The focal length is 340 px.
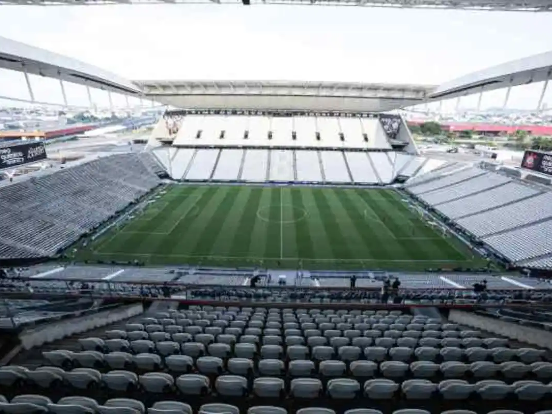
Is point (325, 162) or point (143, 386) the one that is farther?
point (325, 162)

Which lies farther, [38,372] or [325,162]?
[325,162]

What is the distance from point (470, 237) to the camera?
27.2 meters

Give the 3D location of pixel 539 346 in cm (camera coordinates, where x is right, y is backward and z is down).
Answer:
(591, -765, 314)

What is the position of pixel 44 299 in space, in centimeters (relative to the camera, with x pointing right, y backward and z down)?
(-684, -1031, 273)

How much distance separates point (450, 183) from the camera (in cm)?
3881

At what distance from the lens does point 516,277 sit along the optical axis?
20.9 m

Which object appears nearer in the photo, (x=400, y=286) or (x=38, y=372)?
(x=38, y=372)

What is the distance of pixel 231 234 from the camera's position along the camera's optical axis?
27869 mm

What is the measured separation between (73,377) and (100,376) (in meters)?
0.36

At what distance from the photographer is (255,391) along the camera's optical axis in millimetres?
4982

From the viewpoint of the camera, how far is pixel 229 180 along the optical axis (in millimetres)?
44968

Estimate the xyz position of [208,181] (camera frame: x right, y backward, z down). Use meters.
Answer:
(-8.72, -44.82, -3.30)

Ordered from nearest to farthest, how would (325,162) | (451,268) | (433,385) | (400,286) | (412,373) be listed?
1. (433,385)
2. (412,373)
3. (400,286)
4. (451,268)
5. (325,162)

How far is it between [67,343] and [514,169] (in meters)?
43.0

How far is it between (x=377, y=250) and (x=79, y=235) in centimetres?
2264

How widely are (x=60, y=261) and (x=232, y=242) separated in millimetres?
11448

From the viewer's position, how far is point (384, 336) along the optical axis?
309 inches

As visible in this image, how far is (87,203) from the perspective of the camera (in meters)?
31.7

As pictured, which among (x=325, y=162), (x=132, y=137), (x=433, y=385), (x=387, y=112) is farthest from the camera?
(x=132, y=137)

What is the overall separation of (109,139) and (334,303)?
246 feet

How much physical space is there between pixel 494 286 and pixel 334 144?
38.4 meters

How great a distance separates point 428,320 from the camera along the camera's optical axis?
32.3ft
